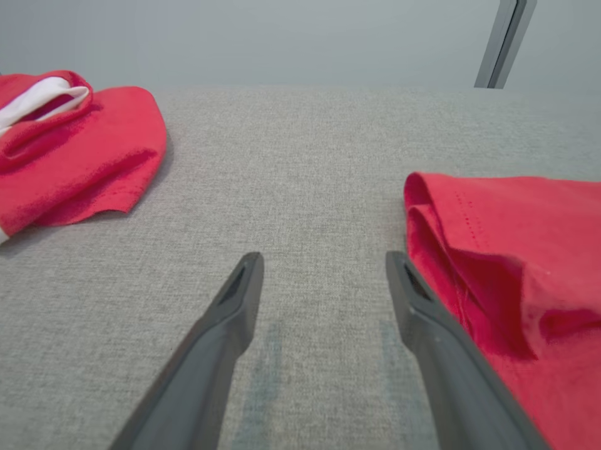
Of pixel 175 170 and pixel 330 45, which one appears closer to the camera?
pixel 175 170

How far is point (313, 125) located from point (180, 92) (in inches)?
6.74

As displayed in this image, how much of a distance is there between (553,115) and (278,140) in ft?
0.811

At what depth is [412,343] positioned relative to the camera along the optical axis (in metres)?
0.079

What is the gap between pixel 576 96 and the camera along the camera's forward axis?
0.297 meters

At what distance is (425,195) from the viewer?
16.4 cm

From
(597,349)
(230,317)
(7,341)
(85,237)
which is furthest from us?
(85,237)

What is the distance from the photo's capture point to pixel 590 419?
0.090m

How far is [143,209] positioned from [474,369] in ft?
0.623

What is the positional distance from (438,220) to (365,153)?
0.089m

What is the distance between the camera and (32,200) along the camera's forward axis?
0.567ft

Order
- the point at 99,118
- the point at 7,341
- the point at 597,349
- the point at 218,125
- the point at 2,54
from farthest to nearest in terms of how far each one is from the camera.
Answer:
1. the point at 2,54
2. the point at 218,125
3. the point at 99,118
4. the point at 7,341
5. the point at 597,349

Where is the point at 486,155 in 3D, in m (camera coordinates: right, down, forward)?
(0.131, -0.050, 0.208)

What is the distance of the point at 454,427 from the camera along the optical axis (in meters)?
0.054

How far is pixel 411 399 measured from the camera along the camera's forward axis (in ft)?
0.351

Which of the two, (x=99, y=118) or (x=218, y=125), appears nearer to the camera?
(x=99, y=118)

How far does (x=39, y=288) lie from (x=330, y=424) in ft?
0.503

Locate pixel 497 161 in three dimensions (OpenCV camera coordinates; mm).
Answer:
(136, -44, 201)

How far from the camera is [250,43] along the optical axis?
0.585m

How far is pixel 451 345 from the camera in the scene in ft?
0.211

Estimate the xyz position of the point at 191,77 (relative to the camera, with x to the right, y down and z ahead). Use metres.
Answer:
(-0.212, -0.289, 0.637)

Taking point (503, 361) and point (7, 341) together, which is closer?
point (503, 361)

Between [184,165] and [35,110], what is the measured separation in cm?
9.2
